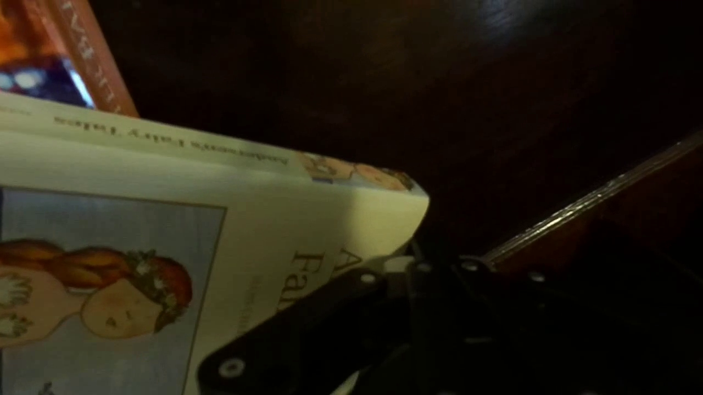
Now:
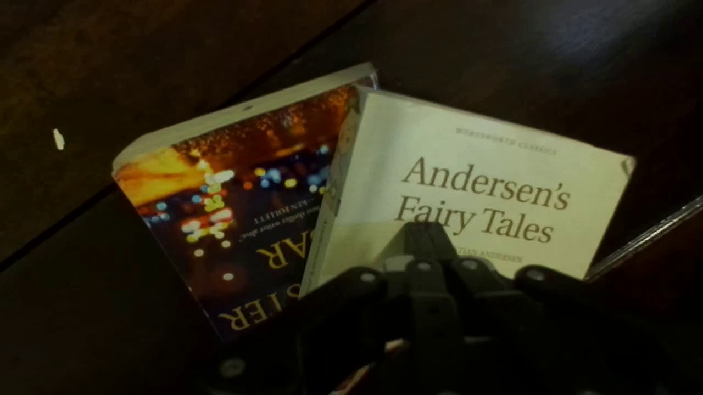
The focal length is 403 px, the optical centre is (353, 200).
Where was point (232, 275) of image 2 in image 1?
out of view
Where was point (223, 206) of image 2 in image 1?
out of view
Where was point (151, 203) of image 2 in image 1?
out of view
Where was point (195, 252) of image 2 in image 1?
out of view
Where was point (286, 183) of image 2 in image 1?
out of view
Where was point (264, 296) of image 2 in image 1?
out of view
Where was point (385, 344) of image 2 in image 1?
on the gripper
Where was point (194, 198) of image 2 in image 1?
out of view
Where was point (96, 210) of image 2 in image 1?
out of view
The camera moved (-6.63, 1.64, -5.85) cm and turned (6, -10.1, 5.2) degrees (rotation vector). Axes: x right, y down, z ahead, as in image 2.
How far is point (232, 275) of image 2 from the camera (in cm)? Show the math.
In image 1: out of view, so can't triangulate
Depth ≈ 17.7 cm
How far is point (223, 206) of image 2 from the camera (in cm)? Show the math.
In image 1: out of view, so can't triangulate
Depth ≈ 16.4 cm
